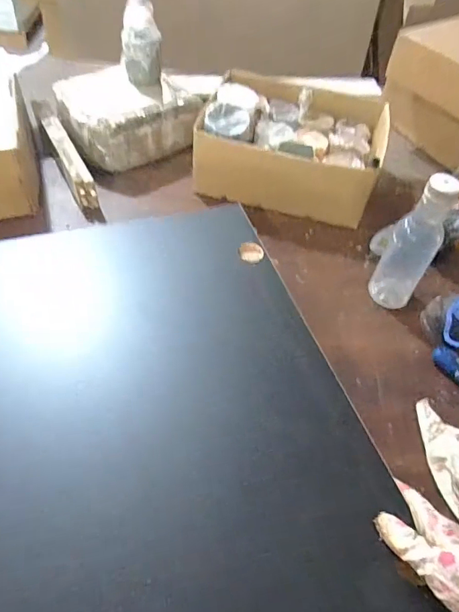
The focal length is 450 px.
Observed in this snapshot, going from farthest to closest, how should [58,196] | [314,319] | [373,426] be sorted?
[58,196]
[314,319]
[373,426]

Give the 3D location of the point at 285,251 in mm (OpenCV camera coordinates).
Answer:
(91, -88, 735)

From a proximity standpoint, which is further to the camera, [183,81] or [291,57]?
[291,57]

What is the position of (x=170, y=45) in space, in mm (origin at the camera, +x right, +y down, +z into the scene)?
(-208, -913, 1591)

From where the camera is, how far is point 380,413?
583 mm

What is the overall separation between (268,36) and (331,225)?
3.524 feet

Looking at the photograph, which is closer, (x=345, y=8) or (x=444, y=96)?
(x=444, y=96)

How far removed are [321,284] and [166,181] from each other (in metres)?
0.348

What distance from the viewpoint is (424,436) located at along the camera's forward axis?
0.559 metres

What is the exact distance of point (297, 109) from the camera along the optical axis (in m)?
0.852

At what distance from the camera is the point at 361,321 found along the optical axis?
677 millimetres

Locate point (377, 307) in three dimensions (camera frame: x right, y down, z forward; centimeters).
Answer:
(22.8, 0.2, 69.7)

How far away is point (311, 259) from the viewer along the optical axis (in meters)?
0.740

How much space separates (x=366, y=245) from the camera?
2.521 feet

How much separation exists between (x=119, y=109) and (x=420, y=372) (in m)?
0.659

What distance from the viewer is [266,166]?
0.757 m

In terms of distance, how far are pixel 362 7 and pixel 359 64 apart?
0.525 ft

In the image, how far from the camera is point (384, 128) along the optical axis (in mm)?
807

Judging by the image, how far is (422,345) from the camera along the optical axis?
64.6 centimetres

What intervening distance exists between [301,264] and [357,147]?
24.4 centimetres

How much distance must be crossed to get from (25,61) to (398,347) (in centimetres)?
82.1

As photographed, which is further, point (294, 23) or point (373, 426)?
point (294, 23)

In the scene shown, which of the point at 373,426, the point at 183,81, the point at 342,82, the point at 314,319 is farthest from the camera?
the point at 342,82
